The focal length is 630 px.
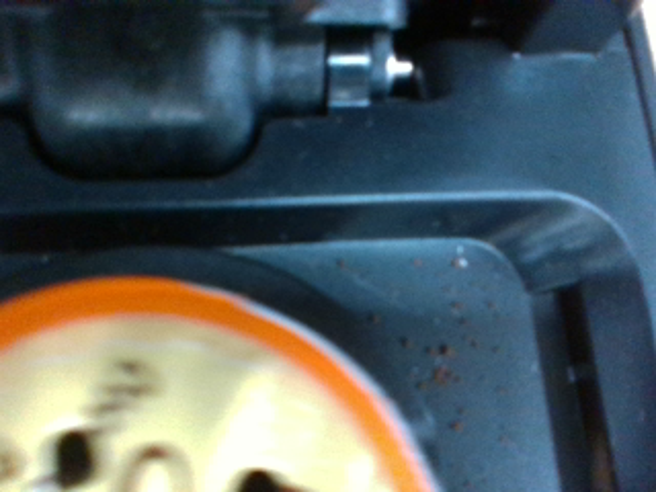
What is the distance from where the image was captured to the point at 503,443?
71 millimetres

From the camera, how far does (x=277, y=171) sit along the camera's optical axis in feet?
0.22

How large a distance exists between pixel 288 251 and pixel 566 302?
3.4 cm

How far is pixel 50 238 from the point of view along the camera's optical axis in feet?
0.22

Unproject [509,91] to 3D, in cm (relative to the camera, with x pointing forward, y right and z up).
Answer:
(7.3, 2.0, 1.8)

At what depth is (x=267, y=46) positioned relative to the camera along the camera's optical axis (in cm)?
6.4

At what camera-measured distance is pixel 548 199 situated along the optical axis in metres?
0.07

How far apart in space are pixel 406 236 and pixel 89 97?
3.7 centimetres

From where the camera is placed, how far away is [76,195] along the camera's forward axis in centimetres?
6.4

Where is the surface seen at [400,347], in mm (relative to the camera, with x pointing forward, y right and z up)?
(72, 7, -12)

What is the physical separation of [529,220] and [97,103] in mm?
48

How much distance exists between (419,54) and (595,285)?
34mm

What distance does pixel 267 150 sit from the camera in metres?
0.07

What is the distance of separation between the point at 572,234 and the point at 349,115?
29mm

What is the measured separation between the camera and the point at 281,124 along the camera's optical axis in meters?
0.07

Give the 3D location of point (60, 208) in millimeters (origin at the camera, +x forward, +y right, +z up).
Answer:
(63, -28, 4)

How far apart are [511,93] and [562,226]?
16 millimetres

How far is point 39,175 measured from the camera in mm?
63
